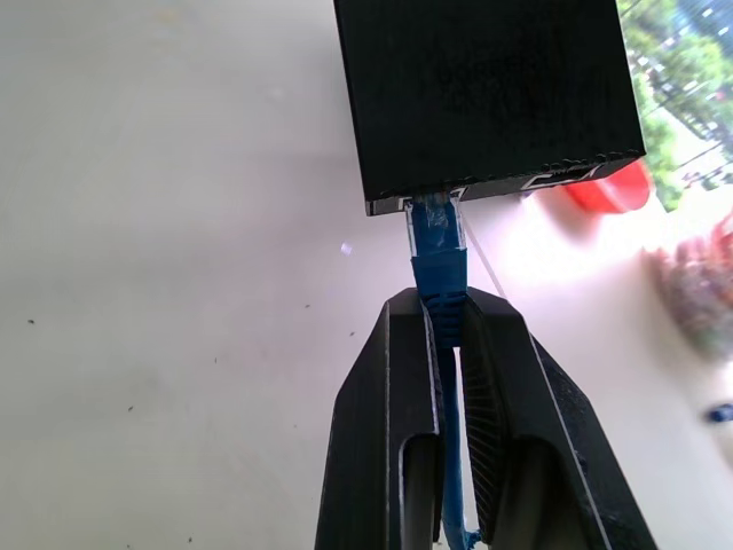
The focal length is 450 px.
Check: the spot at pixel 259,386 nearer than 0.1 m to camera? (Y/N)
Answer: N.
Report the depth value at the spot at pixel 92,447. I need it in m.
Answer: 0.128 m.
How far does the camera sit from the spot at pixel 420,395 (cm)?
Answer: 6.6 cm.
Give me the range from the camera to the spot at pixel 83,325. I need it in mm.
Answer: 140 mm.
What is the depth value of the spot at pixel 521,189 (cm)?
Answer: 9.2 cm.
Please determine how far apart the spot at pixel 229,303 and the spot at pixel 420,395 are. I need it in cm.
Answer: 12.4 cm.
